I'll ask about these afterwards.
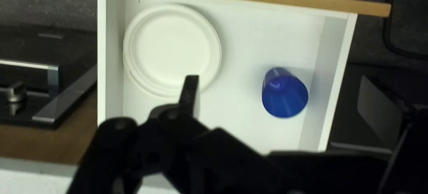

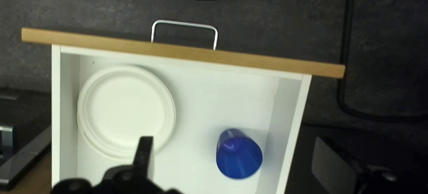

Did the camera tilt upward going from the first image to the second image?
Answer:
yes
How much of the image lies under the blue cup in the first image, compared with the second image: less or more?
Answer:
more
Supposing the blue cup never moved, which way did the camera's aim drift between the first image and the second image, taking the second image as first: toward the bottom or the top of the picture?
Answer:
the bottom
